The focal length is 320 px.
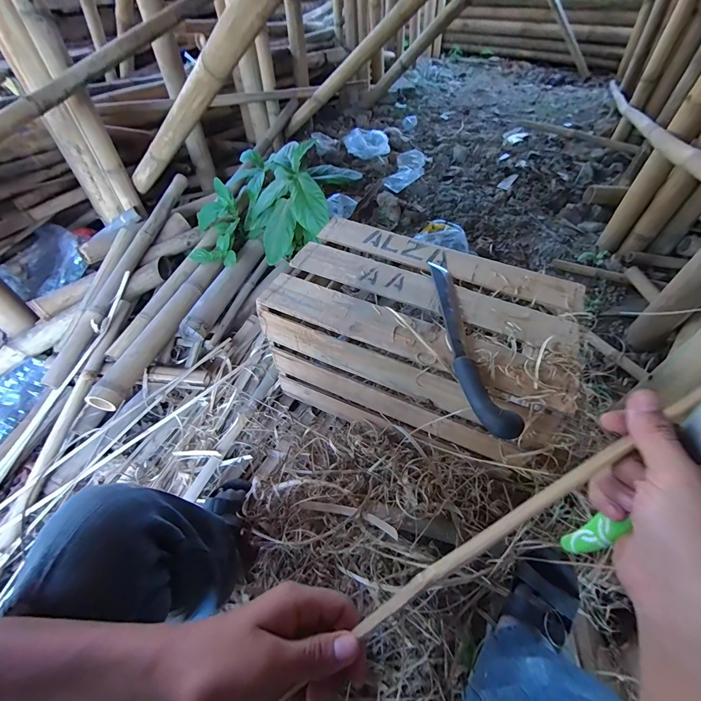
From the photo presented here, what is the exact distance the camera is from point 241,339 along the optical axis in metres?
1.04

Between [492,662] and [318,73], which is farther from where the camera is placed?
[318,73]

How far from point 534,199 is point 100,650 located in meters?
1.96

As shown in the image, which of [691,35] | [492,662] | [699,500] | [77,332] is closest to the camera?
[699,500]

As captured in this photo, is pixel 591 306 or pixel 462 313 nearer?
pixel 462 313

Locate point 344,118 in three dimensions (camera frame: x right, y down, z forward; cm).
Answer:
(-4.2, -154.3, 215.9)

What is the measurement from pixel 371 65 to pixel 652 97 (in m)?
1.66

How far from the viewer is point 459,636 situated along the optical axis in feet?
1.97

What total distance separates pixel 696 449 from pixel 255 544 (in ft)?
2.31

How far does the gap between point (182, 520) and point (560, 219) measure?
1.76 metres

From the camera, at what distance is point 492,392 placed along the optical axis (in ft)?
1.75

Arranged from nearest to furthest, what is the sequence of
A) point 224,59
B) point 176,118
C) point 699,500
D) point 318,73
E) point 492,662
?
point 699,500 < point 492,662 < point 224,59 < point 176,118 < point 318,73

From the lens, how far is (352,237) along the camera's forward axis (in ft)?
2.53

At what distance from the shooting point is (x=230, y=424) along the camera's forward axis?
2.878ft

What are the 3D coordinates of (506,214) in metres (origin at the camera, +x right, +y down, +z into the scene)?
(0.715, -0.624, 1.493)

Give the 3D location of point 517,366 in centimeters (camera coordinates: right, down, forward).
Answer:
(27.6, 2.6, 53.8)

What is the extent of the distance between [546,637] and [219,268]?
1.23 m

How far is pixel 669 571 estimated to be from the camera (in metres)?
0.18

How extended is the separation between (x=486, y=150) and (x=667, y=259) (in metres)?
1.15

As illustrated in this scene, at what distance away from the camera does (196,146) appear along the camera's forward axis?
1.41 m

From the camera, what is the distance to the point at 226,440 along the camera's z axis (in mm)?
838

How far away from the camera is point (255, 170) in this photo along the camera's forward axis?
1261mm

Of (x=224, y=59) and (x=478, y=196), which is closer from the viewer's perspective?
(x=224, y=59)
